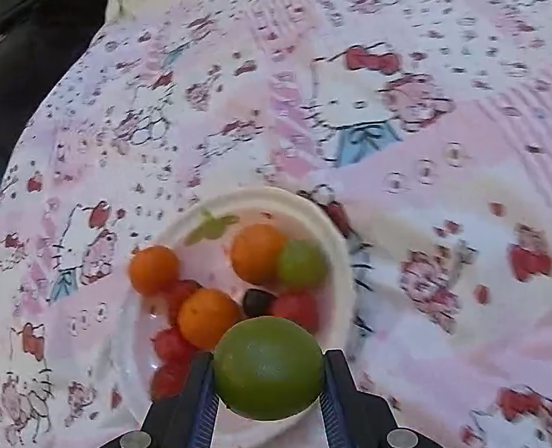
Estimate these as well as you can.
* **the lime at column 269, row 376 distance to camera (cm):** 10
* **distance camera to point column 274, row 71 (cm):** 40
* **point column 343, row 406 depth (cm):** 9
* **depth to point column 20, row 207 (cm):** 48
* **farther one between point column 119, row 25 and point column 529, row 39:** point column 119, row 25
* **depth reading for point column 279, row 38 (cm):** 43
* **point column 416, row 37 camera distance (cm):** 32
